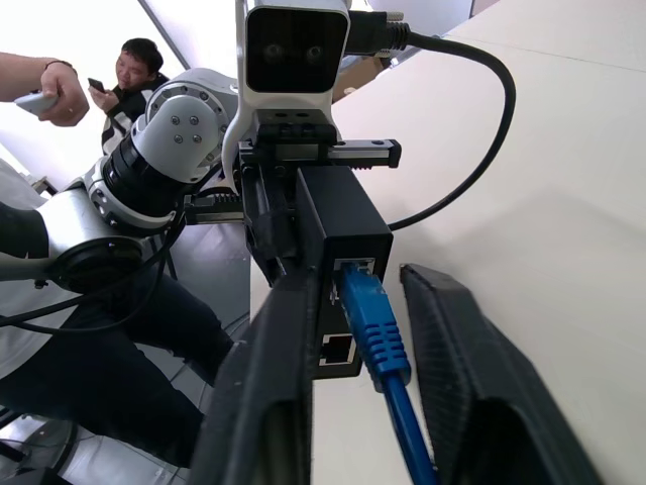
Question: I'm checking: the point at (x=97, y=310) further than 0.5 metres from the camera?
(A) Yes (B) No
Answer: A

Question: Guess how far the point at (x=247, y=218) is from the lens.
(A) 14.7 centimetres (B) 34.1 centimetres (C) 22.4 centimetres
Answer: A

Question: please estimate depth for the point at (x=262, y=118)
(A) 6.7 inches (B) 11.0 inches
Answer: A

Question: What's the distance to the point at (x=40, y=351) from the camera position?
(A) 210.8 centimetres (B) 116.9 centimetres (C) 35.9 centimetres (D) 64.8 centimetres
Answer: D

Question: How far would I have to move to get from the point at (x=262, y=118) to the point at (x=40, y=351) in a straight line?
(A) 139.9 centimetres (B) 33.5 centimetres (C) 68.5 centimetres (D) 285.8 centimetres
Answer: C

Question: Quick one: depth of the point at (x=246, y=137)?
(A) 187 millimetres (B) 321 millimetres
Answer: A

